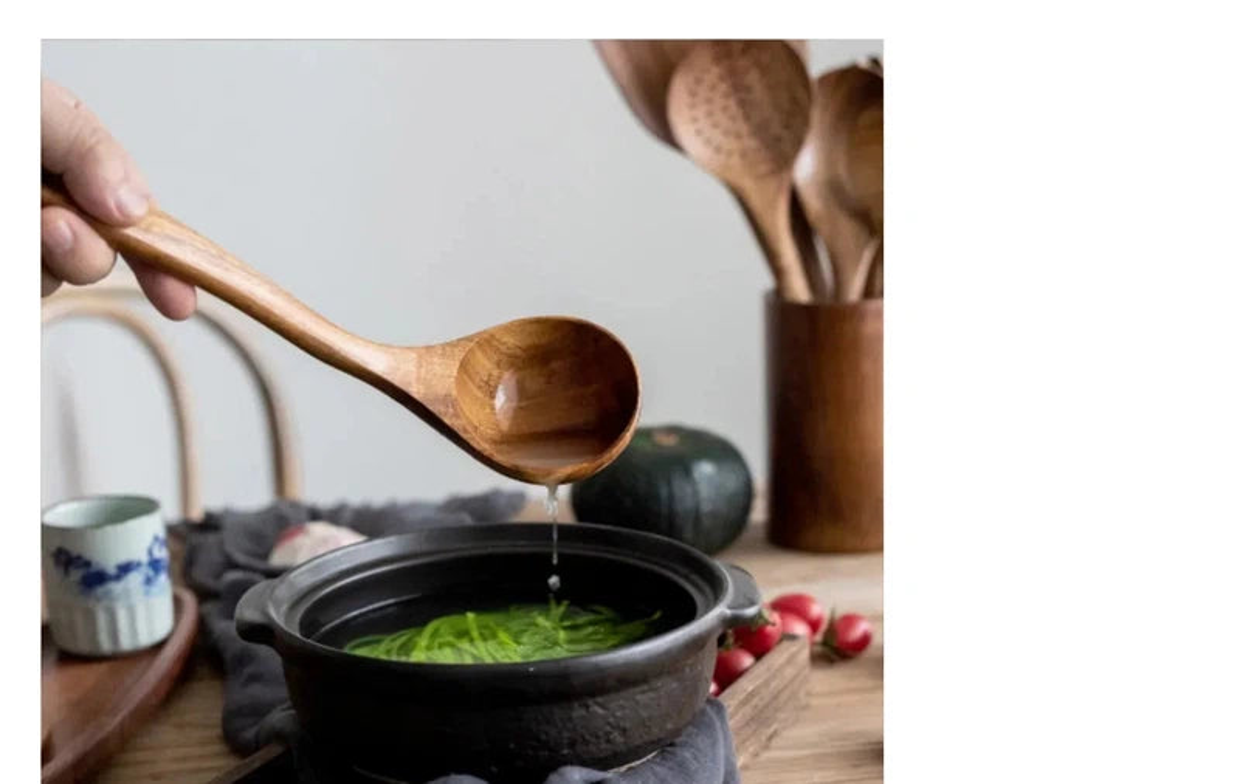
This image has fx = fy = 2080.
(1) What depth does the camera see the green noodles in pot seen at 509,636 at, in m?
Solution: Roughly 0.858 meters from the viewpoint.
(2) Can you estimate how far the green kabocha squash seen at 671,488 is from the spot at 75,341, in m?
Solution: Somewhere around 0.604 meters.
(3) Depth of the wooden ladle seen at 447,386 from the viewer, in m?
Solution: That's 0.848 meters.
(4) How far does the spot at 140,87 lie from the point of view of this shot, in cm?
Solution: The depth is 154.7 centimeters.
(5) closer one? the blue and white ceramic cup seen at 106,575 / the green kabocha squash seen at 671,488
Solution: That would be the blue and white ceramic cup.
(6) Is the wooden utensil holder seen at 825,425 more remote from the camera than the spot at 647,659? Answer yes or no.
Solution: yes
